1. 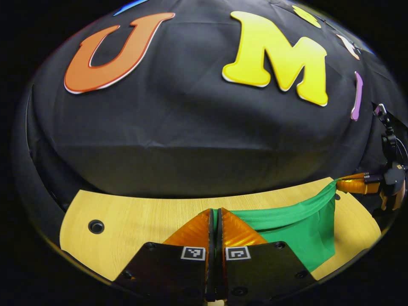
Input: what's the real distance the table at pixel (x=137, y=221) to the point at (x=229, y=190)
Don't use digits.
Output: Twenty-six centimetres
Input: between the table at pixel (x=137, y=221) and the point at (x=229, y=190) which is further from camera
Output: The point at (x=229, y=190)
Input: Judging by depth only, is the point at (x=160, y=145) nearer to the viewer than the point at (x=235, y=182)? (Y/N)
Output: Y
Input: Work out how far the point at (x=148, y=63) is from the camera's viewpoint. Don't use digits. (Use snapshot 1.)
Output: Twenty centimetres
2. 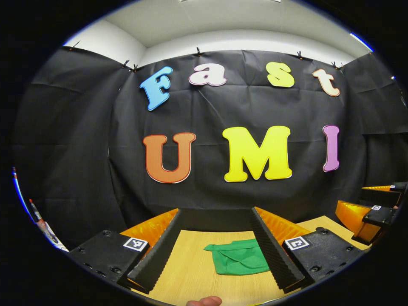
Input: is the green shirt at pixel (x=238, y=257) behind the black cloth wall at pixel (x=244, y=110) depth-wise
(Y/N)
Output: N
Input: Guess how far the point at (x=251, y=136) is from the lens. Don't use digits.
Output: Sixty-one centimetres
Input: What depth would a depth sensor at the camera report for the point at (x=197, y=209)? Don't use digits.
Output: Sixty-four centimetres
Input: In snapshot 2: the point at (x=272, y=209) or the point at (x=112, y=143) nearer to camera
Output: The point at (x=272, y=209)
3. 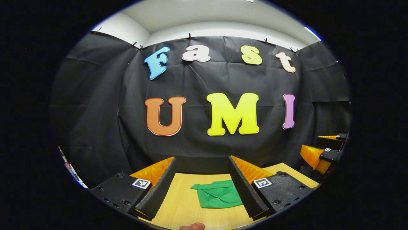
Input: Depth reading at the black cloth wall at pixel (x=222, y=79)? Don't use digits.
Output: Sixty-three centimetres
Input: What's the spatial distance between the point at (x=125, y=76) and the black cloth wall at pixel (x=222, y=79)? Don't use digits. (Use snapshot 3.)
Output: Eighty-one centimetres
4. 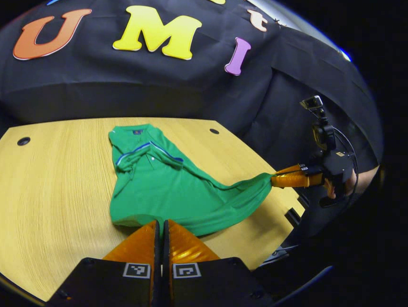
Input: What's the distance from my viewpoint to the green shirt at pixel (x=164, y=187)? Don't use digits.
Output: Thirty-two centimetres
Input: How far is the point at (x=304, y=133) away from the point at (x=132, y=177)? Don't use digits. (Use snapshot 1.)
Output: Forty-seven centimetres
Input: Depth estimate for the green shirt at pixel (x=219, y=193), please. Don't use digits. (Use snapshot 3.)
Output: Thirty-nine centimetres
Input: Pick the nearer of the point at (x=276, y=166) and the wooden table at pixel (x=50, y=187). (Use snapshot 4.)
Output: The wooden table at pixel (x=50, y=187)
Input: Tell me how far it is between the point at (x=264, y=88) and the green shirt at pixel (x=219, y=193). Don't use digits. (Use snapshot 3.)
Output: Seventy-nine centimetres
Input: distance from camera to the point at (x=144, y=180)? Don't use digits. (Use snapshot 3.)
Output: Six centimetres
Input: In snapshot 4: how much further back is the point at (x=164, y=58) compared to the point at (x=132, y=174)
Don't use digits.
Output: Nineteen centimetres
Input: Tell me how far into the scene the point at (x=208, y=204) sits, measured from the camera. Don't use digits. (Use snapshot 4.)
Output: Thirty-three centimetres
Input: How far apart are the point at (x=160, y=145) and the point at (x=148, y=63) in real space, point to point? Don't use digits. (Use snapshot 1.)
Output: Twenty centimetres
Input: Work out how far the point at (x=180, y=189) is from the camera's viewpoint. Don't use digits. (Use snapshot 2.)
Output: Sixty-seven centimetres
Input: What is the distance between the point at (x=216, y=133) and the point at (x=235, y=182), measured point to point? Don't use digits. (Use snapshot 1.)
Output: Sixteen centimetres
